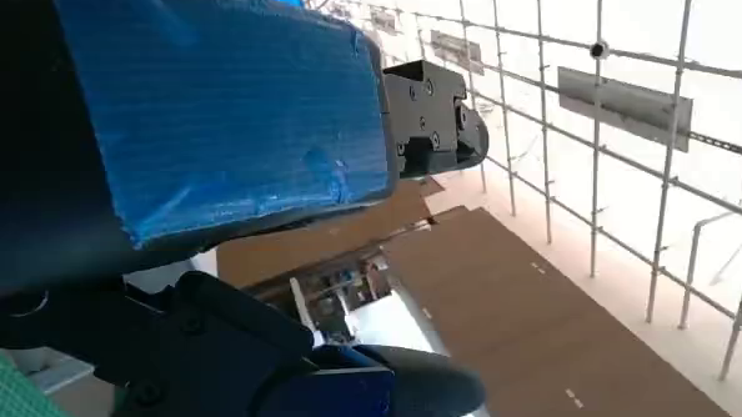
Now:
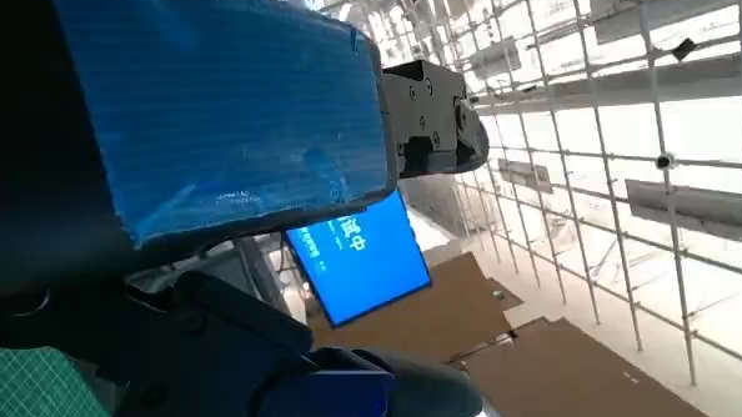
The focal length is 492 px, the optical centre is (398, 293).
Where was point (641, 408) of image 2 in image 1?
[544, 297]
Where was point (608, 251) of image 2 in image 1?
[532, 142]
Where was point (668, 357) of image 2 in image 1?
[573, 250]
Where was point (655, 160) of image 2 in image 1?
[589, 47]
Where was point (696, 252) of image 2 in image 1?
[613, 149]
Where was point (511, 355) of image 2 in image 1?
[429, 240]
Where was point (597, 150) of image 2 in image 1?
[534, 30]
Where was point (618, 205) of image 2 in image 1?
[547, 94]
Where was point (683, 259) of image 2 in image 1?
[601, 155]
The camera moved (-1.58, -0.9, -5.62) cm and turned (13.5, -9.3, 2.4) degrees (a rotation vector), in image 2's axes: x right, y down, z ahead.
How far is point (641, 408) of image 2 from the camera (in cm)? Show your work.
Same point in image 1: (544, 297)
Lens distortion: small
With the camera's turn undone = (544, 297) rotated by (-13.5, 9.3, -2.4) degrees = (645, 411)
Shift in x = 645 - 641 = 4 px, too small to triangulate
Estimated depth ~ 276.9 cm
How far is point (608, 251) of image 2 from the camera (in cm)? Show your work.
Same point in image 1: (532, 142)
Lens distortion: small
With the camera's turn undone = (532, 142) rotated by (-13.5, 9.3, -2.4) degrees = (610, 250)
Shift in x = 610 - 608 = 2 px, too small to triangulate
Estimated depth ~ 378.8 cm
